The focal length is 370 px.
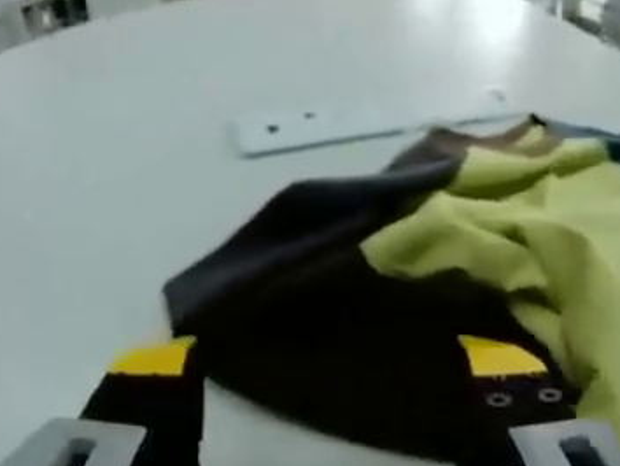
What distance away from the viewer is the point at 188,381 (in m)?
0.091

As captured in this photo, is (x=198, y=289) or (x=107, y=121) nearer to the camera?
(x=198, y=289)

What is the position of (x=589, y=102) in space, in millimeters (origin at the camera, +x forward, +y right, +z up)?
(330, 333, 144)

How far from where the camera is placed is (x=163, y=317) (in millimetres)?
177

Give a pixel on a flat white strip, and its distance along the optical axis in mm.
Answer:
[363, 121], 290 mm

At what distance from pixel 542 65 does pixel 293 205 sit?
427 millimetres

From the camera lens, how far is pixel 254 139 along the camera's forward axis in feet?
0.899

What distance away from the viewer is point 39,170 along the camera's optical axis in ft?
0.858

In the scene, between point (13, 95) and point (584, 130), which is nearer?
point (584, 130)

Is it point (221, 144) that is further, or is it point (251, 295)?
point (221, 144)

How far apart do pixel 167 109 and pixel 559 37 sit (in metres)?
0.667

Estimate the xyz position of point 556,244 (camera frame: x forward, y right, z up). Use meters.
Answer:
(0.143, 0.112, -0.009)

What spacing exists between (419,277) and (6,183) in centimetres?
34.2

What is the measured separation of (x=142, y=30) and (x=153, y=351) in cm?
58.6

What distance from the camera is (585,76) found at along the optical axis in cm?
38.6

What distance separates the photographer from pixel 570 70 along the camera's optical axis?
1.289 feet

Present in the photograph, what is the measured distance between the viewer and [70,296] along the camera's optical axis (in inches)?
7.16

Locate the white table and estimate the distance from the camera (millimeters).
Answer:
(98, 177), 251 millimeters

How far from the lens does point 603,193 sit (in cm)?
21.9
